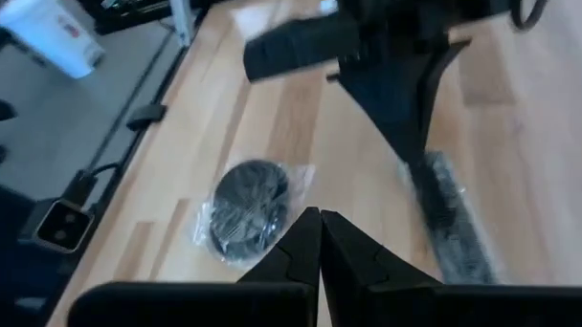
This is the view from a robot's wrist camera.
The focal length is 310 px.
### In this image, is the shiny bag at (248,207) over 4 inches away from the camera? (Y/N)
Y

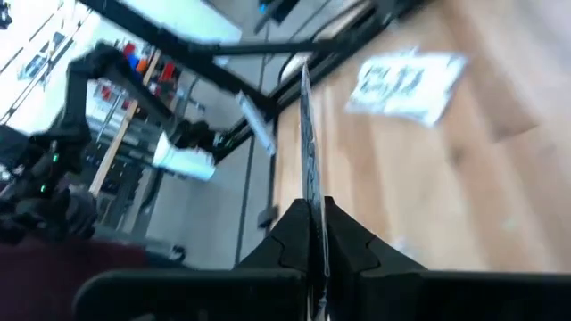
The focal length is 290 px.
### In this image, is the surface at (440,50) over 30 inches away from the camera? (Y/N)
N

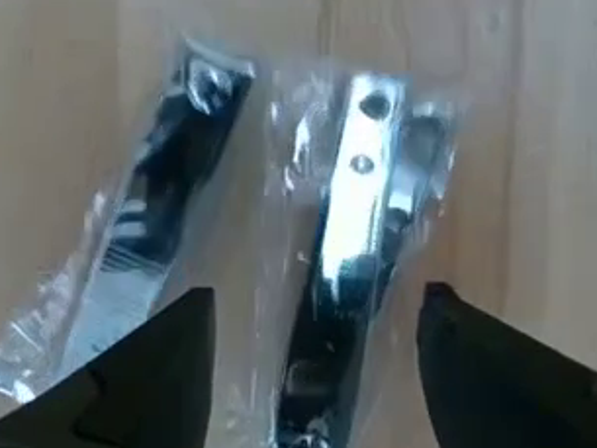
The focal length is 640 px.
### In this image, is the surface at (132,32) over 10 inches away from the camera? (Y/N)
N

